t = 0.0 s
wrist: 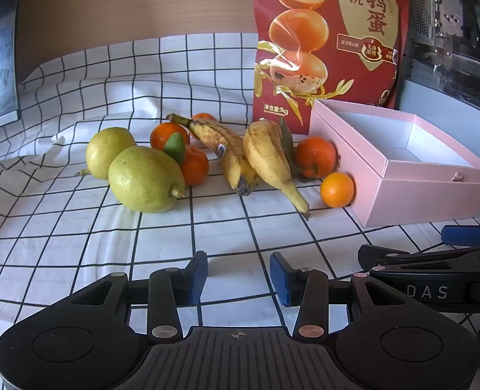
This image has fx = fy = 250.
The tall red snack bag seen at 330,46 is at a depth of 29.7 cm.
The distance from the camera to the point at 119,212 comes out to 21.3 cm.
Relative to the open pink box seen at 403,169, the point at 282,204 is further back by 6.5 cm.
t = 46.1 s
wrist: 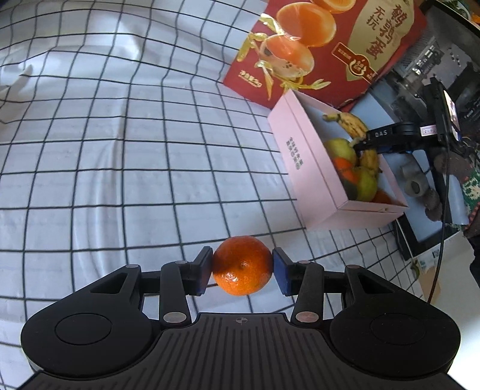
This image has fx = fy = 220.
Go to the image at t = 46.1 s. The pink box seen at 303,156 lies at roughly 26.6 cm from the camera.
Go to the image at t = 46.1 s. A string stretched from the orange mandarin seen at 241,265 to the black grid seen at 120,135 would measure 18.7 cm.
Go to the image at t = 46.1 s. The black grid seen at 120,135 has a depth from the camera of 20.9 cm.
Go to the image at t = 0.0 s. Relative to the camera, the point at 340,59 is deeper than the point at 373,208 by 11.7 cm.
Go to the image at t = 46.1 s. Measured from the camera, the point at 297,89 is 32.6 cm away.
